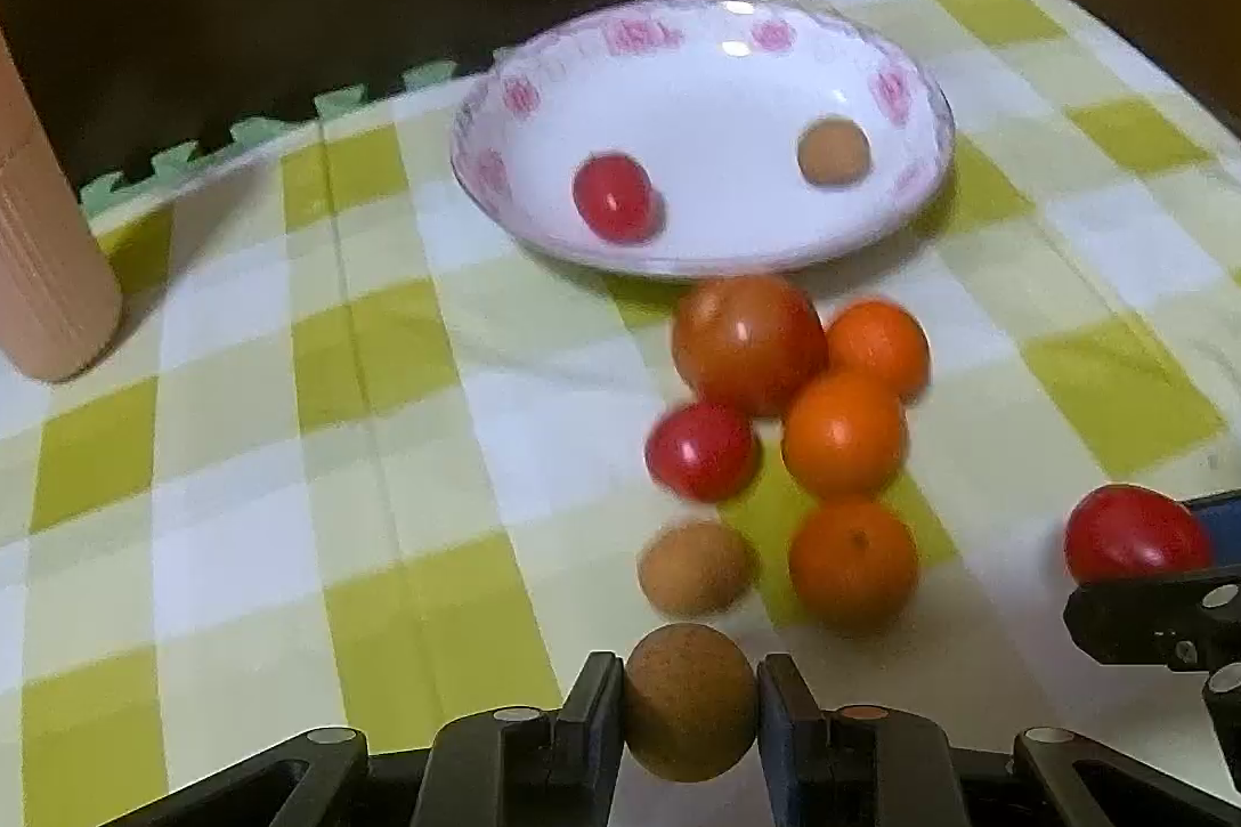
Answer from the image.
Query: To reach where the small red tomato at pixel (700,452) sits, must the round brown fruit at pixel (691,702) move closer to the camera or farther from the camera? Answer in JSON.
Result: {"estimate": "farther"}
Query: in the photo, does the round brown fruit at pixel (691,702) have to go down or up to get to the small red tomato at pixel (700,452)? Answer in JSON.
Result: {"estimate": "up"}
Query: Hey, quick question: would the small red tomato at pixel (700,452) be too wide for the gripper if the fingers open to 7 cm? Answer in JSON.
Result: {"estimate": false}
